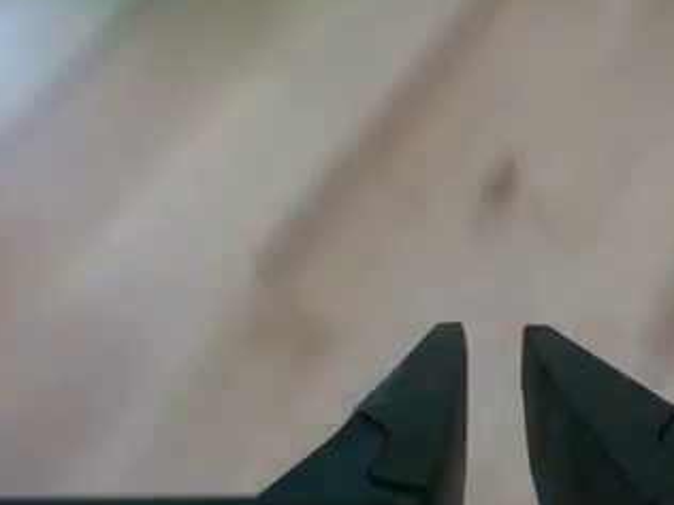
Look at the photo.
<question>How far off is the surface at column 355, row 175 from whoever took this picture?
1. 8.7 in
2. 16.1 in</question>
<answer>1</answer>
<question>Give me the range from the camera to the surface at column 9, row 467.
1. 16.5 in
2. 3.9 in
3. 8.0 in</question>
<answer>3</answer>
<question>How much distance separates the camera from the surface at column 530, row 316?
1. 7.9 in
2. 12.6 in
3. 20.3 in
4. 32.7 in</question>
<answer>1</answer>
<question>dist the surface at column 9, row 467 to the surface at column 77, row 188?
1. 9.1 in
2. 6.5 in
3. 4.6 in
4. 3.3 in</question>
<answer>4</answer>
